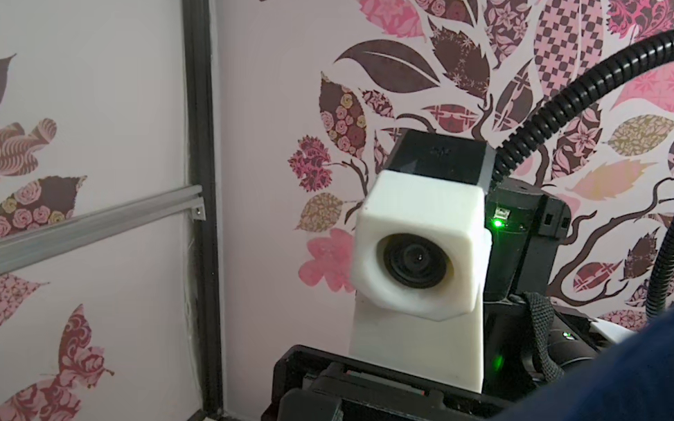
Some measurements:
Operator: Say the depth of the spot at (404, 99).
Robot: 723 millimeters.
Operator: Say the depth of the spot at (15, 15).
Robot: 584 millimeters.
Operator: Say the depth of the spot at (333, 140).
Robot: 784 millimeters.
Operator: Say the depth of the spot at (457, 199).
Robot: 127 millimeters.
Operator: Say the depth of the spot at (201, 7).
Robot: 801 millimeters.
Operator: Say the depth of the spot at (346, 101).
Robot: 762 millimeters.
